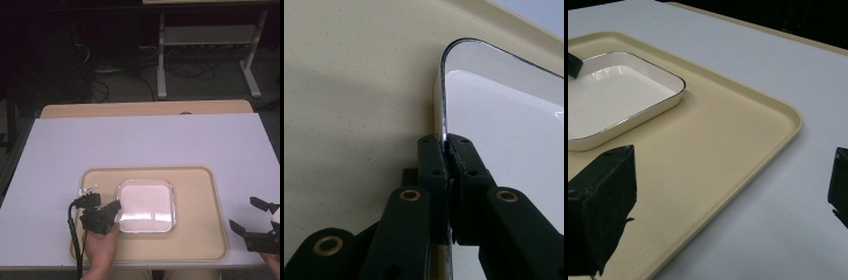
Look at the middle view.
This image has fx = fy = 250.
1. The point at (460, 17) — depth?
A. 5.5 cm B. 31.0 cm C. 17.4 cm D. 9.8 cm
C
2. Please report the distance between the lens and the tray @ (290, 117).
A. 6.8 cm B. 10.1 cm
B
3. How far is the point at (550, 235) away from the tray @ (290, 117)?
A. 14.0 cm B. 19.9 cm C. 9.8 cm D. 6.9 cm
C
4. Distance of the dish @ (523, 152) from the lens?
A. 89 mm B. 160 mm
B
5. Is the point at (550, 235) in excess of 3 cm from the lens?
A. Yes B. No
A
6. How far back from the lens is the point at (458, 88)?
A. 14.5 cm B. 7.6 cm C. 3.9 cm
A
